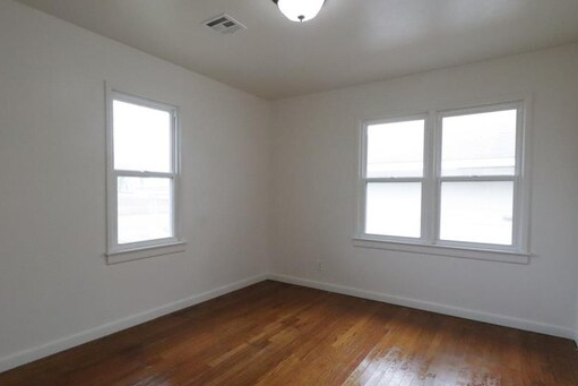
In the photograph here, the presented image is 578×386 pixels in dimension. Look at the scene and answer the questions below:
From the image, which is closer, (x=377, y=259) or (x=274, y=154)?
(x=377, y=259)

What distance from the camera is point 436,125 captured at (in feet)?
12.6

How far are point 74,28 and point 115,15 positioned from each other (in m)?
0.45

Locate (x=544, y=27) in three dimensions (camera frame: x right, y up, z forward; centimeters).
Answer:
(208, 135, 294)

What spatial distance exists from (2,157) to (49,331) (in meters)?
1.40

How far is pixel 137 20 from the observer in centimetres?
266

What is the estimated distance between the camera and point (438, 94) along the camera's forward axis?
3.83 metres

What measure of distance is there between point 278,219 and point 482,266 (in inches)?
103

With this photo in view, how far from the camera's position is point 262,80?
4140mm

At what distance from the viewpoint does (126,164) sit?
10.3 ft

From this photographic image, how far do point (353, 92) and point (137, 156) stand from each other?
9.02 ft

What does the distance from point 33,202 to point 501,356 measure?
13.0 ft

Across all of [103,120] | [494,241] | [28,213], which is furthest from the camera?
[494,241]

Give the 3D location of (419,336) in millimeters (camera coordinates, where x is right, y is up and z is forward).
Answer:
(1200, -1342, 3135)

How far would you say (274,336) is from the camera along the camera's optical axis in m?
3.03

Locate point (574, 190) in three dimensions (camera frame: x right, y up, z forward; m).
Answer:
(2.58, 0.01, 3.22)

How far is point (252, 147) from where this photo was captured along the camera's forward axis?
475cm

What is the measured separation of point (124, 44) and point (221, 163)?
168 cm

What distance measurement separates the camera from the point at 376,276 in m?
4.17

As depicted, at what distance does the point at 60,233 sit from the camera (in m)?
2.59

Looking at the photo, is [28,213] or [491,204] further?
[491,204]

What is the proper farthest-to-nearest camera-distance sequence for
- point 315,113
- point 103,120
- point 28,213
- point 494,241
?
point 315,113, point 494,241, point 103,120, point 28,213

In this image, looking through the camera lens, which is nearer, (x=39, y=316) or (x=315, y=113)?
(x=39, y=316)
